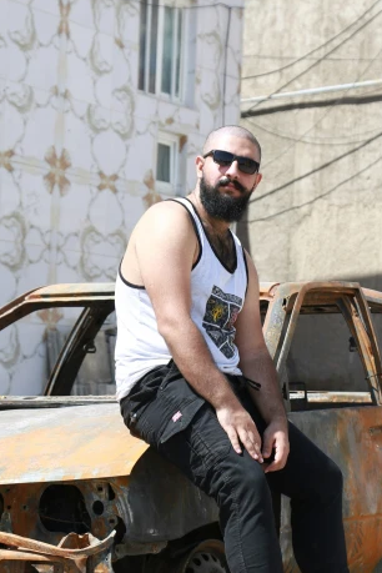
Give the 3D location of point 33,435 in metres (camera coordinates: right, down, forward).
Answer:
(-0.56, 0.53, 5.30)

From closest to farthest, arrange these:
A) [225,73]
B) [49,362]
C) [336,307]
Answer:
[336,307], [49,362], [225,73]

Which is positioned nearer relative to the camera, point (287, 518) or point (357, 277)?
point (287, 518)

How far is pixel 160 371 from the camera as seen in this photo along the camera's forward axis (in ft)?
16.9

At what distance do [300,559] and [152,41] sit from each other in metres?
14.1

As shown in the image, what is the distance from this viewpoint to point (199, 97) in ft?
63.4

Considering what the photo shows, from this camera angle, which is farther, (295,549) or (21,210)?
(21,210)

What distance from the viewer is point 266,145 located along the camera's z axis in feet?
77.2

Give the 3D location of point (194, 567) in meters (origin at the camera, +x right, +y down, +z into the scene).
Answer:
(0.01, 1.01, 5.35)

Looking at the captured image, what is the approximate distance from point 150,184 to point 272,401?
43.0 feet

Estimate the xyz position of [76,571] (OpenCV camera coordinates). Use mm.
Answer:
(-370, 923, 4819)

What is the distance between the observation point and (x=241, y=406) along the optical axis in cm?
506

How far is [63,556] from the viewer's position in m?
4.80

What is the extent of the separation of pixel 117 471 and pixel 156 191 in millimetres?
13717

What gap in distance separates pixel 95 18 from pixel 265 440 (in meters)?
13.1

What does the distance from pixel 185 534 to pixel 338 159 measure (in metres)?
17.6

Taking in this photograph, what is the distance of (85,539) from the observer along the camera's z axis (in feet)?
16.1

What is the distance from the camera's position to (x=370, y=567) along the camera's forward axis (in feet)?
20.5

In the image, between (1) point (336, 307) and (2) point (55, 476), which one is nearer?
(2) point (55, 476)

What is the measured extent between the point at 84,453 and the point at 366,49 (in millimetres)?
18055

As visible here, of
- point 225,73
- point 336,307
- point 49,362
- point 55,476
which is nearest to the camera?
point 55,476

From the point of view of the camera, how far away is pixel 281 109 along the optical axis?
76.5 ft

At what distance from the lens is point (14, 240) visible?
53.3 feet
